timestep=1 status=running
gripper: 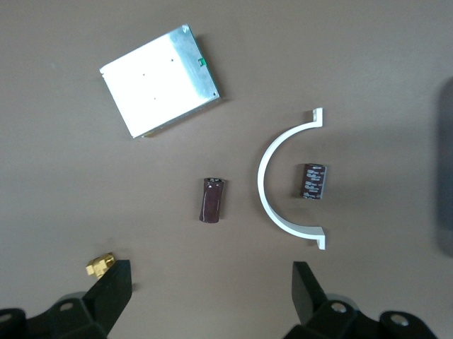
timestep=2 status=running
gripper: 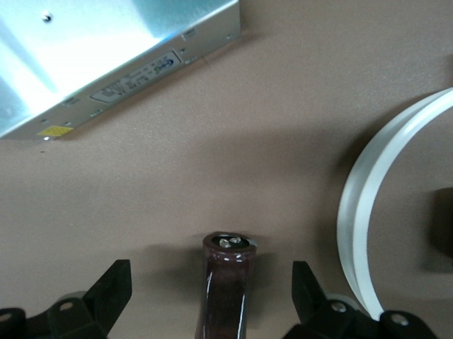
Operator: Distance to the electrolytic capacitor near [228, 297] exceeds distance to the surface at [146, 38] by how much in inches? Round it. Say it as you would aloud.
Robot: one inch
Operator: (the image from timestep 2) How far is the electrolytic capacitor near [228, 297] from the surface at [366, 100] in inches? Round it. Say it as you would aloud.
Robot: five inches
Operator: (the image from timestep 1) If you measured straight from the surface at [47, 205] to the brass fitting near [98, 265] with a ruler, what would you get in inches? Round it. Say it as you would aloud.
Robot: five inches
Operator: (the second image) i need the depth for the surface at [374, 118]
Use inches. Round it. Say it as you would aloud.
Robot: six inches
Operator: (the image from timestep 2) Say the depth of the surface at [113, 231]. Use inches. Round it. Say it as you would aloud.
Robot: seven inches
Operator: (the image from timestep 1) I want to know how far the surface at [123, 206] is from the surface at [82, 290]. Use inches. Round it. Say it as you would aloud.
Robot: seven inches
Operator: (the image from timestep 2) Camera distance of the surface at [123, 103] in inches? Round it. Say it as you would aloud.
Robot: six inches
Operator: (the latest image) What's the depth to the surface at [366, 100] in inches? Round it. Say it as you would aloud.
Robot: six inches
